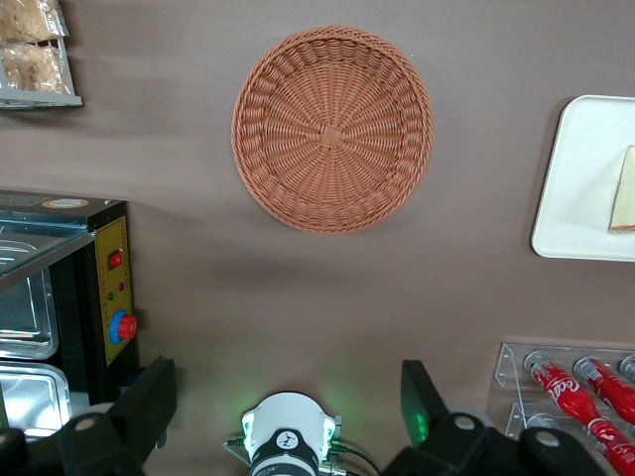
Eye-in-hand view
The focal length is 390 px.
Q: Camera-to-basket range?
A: 23.3 inches
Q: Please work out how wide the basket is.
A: 11.3 inches
